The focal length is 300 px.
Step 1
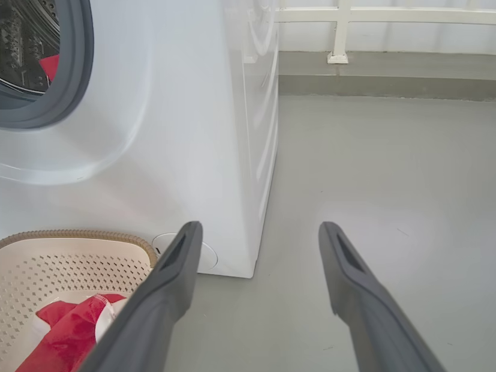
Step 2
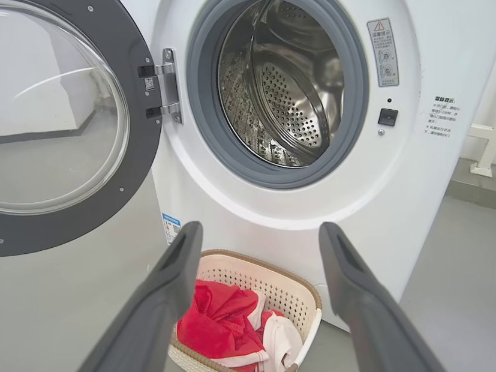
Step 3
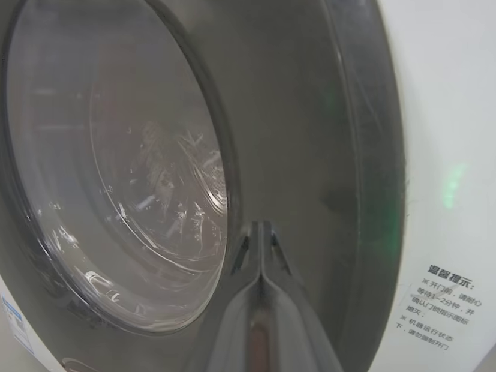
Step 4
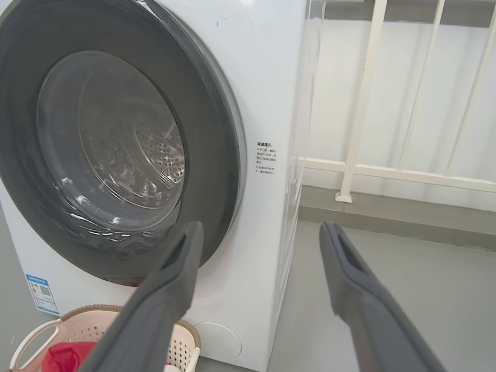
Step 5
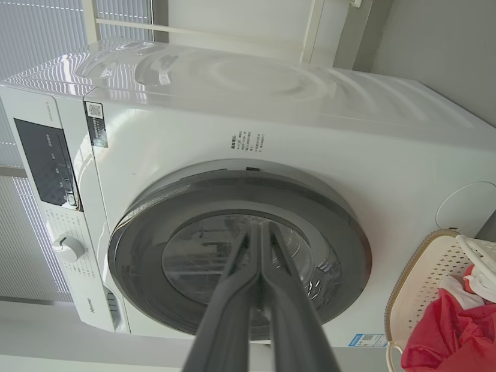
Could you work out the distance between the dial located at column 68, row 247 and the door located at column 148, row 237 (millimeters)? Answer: Roughly 187mm.
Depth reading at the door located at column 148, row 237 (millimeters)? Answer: Roughly 480mm.
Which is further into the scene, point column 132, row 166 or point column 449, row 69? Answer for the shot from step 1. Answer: Point column 449, row 69.
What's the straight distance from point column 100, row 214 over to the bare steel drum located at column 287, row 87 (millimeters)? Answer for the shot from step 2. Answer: Roughly 547mm.
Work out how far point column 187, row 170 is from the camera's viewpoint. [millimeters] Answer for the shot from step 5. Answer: Roughly 431mm.
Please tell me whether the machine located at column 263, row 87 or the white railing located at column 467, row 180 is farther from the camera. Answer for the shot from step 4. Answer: The white railing.
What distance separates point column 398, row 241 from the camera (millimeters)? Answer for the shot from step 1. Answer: Roughly 542mm.
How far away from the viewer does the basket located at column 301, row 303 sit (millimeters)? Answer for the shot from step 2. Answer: Roughly 565mm.
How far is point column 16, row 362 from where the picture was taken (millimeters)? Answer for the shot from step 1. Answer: Roughly 423mm.
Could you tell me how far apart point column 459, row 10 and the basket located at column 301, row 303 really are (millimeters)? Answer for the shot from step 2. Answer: Roughly 499mm.
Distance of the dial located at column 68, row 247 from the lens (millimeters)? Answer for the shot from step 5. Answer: Roughly 547mm.
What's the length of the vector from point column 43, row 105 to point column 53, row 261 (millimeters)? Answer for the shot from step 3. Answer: Roughly 146mm.
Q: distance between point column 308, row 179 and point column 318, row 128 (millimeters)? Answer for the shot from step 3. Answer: Roughly 20mm.
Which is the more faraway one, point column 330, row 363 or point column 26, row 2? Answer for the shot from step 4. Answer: Point column 330, row 363.
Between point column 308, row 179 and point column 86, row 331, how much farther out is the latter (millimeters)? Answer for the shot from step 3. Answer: Roughly 159mm.
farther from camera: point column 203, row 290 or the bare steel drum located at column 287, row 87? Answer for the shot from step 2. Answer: The bare steel drum located at column 287, row 87.
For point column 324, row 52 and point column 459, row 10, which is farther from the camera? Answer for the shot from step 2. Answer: Point column 324, row 52.
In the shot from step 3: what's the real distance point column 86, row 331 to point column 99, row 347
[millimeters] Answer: Roughly 19mm.
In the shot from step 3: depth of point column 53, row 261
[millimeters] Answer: Roughly 283mm.
